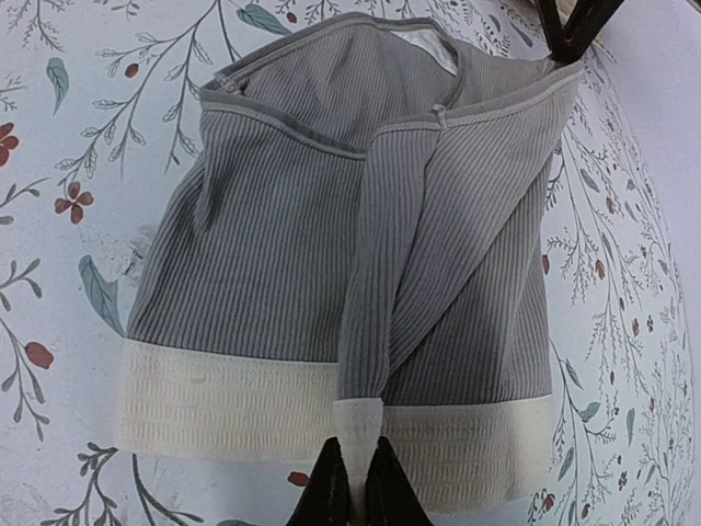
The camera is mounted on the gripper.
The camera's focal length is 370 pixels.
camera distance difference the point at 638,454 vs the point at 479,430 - 3.5in
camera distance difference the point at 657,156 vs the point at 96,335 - 9.4in
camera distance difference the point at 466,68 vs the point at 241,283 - 2.8in
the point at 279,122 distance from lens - 5.5in
